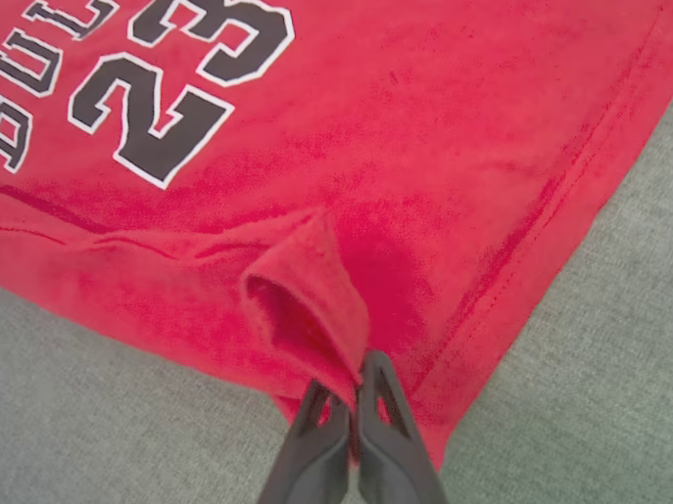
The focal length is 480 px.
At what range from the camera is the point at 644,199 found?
0.495 ft

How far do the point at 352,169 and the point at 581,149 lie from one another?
74 millimetres

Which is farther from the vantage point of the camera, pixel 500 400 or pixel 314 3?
pixel 314 3

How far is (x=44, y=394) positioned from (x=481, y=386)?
0.547 feet

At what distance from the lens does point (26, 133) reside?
0.717ft

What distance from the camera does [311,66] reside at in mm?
190

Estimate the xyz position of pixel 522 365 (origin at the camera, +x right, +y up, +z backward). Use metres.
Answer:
(0.056, -0.034, -0.142)

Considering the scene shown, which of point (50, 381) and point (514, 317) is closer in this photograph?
point (514, 317)

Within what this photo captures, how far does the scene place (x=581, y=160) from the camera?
0.152 m

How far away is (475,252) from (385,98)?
67mm

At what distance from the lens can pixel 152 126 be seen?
7.83 inches

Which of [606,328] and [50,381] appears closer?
[606,328]

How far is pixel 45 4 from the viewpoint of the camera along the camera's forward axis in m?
0.252

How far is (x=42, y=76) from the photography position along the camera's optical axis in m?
0.229

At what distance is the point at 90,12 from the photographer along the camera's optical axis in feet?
0.782

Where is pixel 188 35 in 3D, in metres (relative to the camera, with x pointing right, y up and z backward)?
(-0.064, 0.093, -0.213)

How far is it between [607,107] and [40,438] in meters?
0.240

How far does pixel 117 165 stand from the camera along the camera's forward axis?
0.644 feet

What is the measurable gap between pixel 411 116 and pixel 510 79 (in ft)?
0.114

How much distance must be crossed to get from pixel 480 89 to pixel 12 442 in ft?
0.731

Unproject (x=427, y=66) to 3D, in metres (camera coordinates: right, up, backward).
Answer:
(0.033, 0.066, -0.175)
